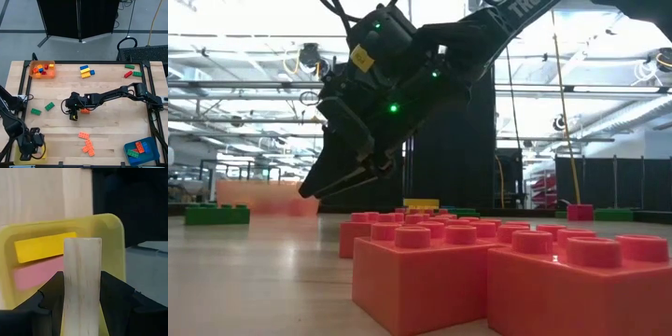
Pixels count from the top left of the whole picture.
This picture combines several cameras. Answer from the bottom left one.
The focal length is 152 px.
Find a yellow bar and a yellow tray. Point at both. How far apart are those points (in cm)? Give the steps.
Yellow bar: pixel (44, 248), depth ≈ 18.1 cm
Yellow tray: pixel (2, 248), depth ≈ 17.4 cm
Difference in the image plane ≈ 4.7 cm
Depth difference = 18.1 − 17.4 = 0.7 cm
Straight-line distance = √(difference in the image plane² + depth difference²) = √(4.7² + 0.7²) = 4.8 cm
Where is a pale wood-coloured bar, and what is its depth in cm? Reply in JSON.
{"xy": [82, 259], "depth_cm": 9.6}
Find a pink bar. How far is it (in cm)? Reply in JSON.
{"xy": [36, 273], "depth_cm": 18.9}
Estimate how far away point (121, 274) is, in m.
0.17
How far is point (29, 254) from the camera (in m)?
0.17
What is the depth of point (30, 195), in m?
0.18
